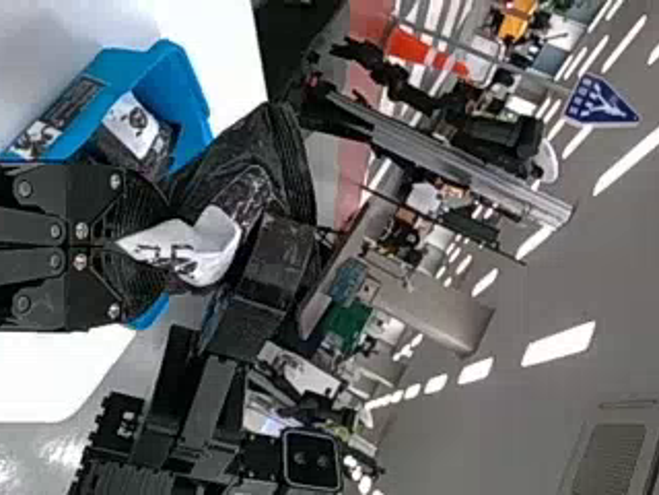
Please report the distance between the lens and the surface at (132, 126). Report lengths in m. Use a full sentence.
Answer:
In this image, the depth of the surface at (132, 126) is roughly 0.4 meters.
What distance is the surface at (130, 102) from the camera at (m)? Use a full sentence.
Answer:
The surface at (130, 102) sits 0.4 meters from the camera.
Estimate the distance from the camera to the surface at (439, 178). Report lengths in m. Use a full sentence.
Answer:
Seen from the camera, the surface at (439, 178) lies at a depth of 2.1 meters.
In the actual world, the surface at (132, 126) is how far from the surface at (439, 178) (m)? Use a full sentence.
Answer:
The Euclidean distance from the surface at (132, 126) to the surface at (439, 178) measures 1.8 meters.
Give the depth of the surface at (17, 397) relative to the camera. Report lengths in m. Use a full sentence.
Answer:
The photo places the surface at (17, 397) at a depth of 0.5 meters.
